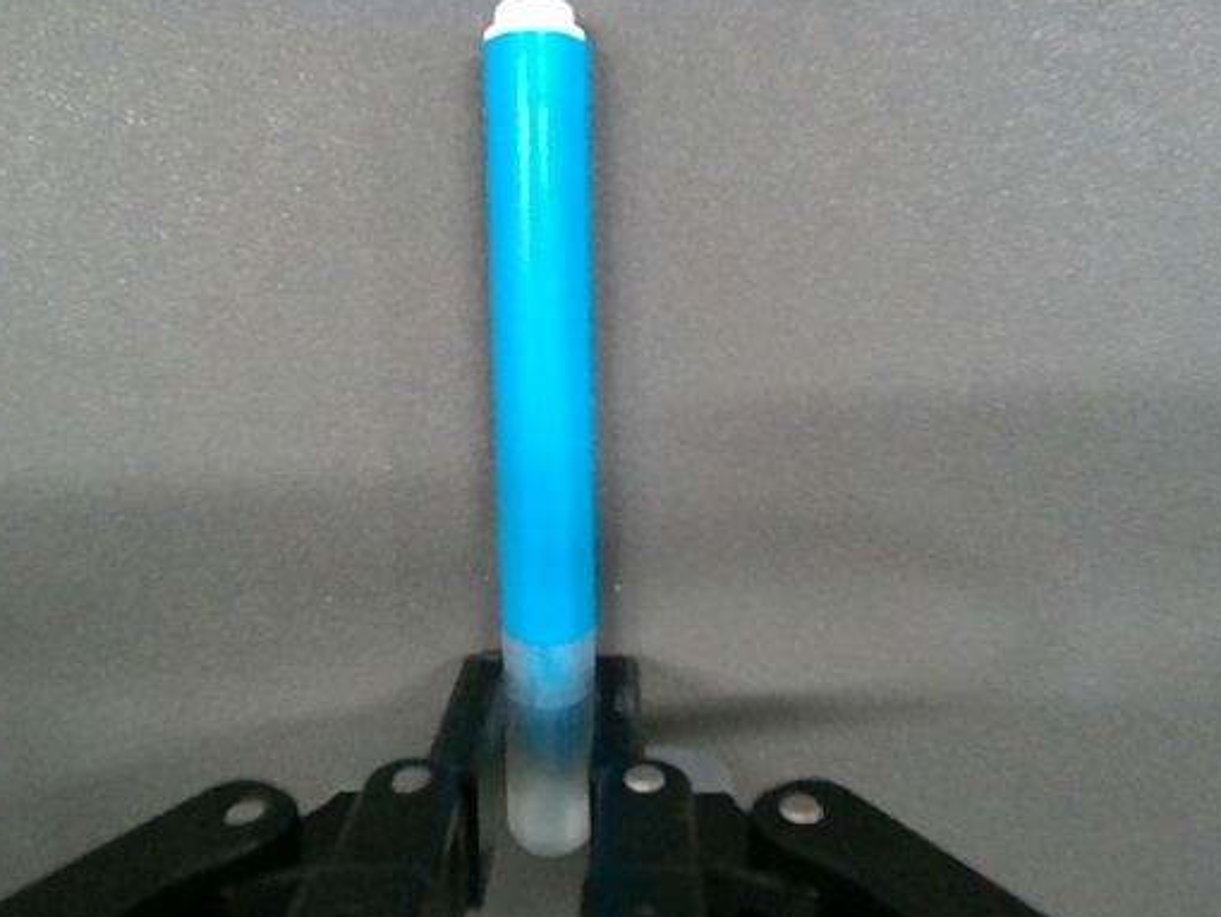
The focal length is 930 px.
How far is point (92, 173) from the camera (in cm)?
14.8
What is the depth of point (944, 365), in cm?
15.0
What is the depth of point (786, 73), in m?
0.14
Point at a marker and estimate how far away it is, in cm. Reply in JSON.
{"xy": [532, 41], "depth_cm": 12.2}
